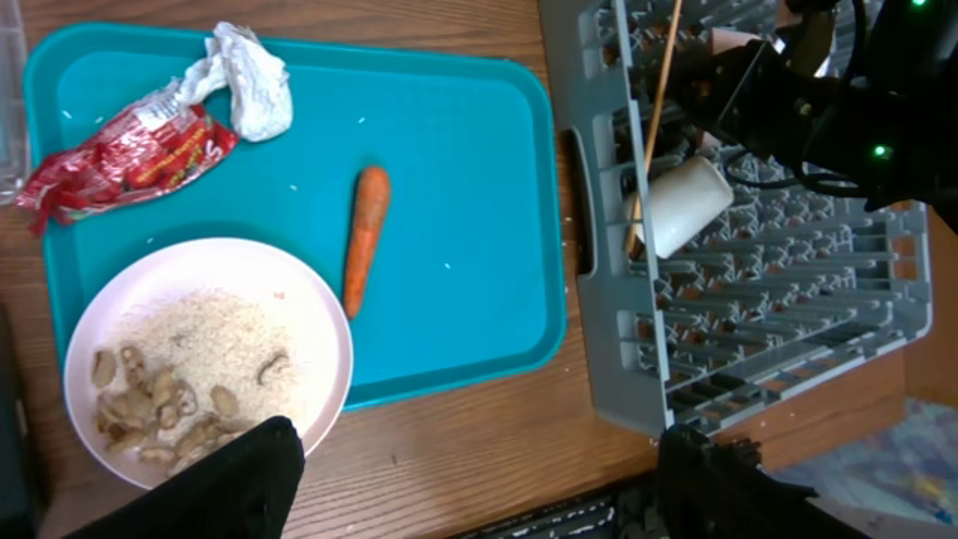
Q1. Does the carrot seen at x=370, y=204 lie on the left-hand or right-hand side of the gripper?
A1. Left!

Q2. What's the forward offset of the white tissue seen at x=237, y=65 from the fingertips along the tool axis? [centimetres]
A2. Estimated 28.8 centimetres.

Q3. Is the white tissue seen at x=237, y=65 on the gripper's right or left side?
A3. My answer: left.

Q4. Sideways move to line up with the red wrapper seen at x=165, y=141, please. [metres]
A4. Maybe 0.223 metres to the left.

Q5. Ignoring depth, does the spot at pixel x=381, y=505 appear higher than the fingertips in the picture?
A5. No.

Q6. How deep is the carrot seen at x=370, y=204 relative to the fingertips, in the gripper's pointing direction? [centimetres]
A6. It's 31.3 centimetres.

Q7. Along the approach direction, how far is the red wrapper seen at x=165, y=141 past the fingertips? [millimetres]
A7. Roughly 276 millimetres.

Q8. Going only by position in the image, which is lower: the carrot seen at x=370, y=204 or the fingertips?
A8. The fingertips are lower in the image.

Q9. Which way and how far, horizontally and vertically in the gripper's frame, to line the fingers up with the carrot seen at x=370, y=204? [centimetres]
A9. It's 9.1 centimetres to the left and 5.5 centimetres down in the gripper's frame.

